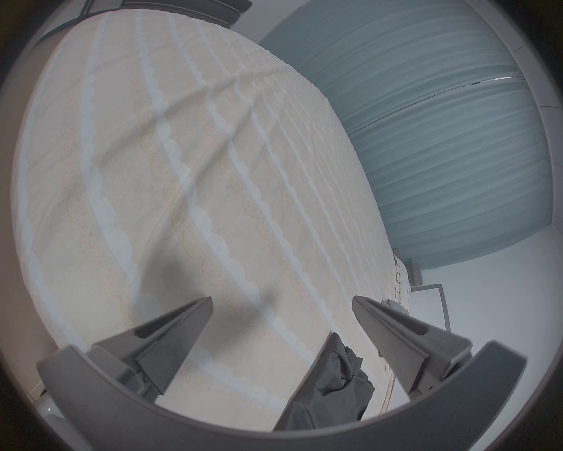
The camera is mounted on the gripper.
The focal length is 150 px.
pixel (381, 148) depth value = 116.2 cm.
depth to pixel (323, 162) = 38.6 cm.
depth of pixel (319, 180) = 33.1 cm.
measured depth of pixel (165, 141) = 11.4 cm.
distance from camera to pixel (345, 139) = 83.9 cm.
